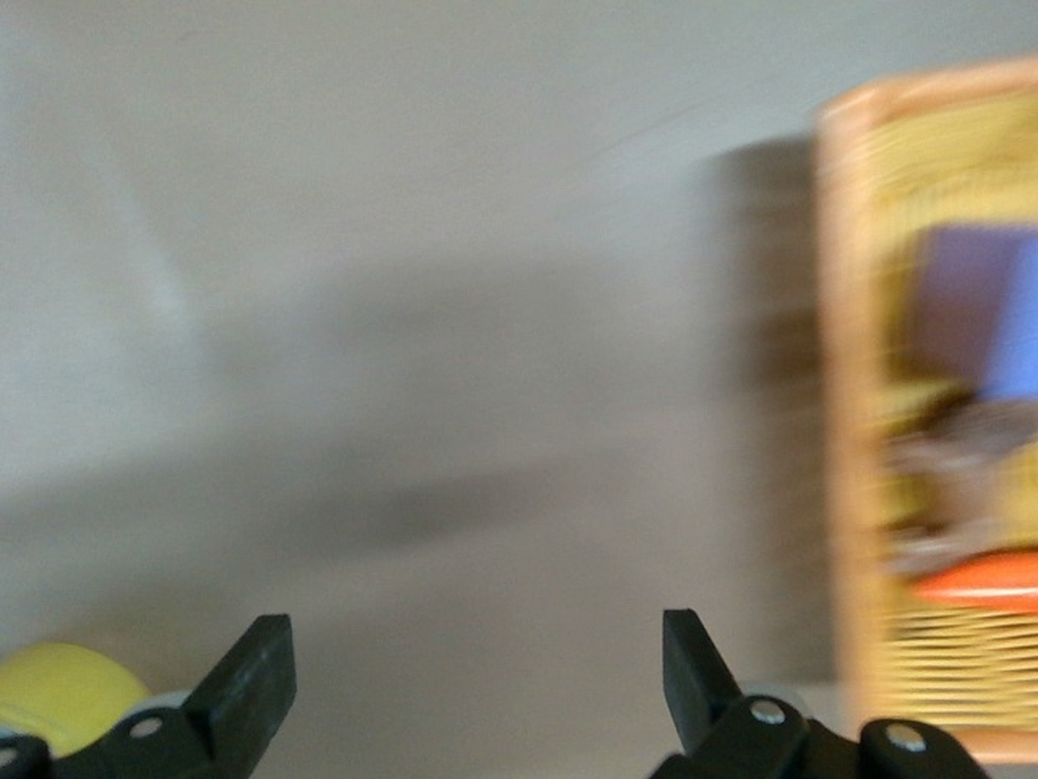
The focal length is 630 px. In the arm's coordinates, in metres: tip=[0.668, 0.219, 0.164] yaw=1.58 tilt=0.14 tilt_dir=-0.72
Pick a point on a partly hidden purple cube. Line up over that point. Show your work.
Partly hidden purple cube: pixel (973, 310)
Going straight down, the gripper lands at: (526, 442)
Gap right in the image: about 0.181 m
Gap up in the image: about 0.070 m
Image right, in the arm's axes = (cos(yaw), sin(yaw)) = (cos(1.58), sin(1.58)) = (-0.009, 1.000)
Image up, in the arm's axes = (-sin(yaw), cos(yaw)) = (-1.000, -0.009)
Move = gap right * image right + gap up * image up = 0.181 * (-0.009, 1.000) + 0.070 * (-1.000, -0.009) = (-0.072, 0.180) m
New position = tip + move = (0.668, 0.219) + (-0.072, 0.180) = (0.596, 0.399) m
Length of the move = sqrt((-0.072)^2 + 0.180^2) = 0.194 m
Lined up before the move (within 0.02 m)? 0.194 >= 0.02, so no
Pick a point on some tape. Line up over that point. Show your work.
Tape: pixel (64, 690)
Going straight down, the gripper lands at: (526, 442)
Gap right in the image: about -0.234 m
Gap up in the image: about -0.121 m
Image right, in the arm's axes = (cos(yaw), sin(yaw)) = (cos(1.58), sin(1.58)) = (-0.009, 1.000)
Image up, in the arm's axes = (-sin(yaw), cos(yaw)) = (-1.000, -0.009)
Move = gap right * image right + gap up * image up = -0.234 * (-0.009, 1.000) + (-0.121) * (-1.000, -0.009) = (0.123, -0.233) m
New position = tip + move = (0.668, 0.219) + (0.123, -0.233) = (0.791, -0.014) m
Length of the move = sqrt(0.123^2 + (-0.233)^2) = 0.263 m
Lined up before the move (within 0.02 m)? 0.263 >= 0.02, so no
